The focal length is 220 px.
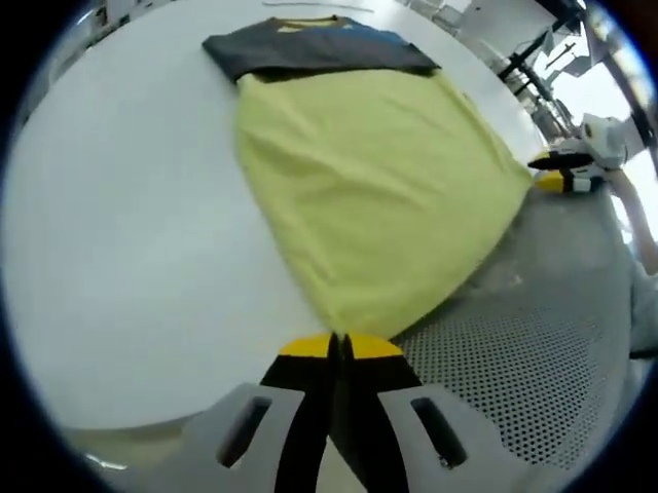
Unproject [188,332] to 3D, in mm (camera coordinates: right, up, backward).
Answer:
(-87, -53, -98)

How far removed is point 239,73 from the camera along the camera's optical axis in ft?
0.454

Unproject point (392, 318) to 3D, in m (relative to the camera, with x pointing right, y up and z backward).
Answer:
(0.035, -0.050, -0.131)

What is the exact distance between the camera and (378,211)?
147 mm

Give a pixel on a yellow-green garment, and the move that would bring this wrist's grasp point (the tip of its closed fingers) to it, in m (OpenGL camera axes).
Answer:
(380,195), offset (0.033, 0.083, -0.027)

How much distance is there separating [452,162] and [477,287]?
12.3 cm

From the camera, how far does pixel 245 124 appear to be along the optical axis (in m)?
0.132

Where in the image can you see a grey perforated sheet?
[514,349]

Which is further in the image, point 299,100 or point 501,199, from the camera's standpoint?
point 501,199

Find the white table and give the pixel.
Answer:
[123,236]

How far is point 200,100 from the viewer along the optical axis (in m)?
0.135

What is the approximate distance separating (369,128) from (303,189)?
0.086m

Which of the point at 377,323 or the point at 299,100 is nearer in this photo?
the point at 377,323

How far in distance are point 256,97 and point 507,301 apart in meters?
0.301

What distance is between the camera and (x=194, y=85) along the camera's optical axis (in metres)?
0.138

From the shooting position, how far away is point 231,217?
12.2cm

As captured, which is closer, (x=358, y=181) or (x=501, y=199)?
(x=358, y=181)

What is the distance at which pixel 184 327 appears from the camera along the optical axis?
9.8cm

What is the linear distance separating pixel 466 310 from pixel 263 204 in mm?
180

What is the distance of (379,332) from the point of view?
129 millimetres
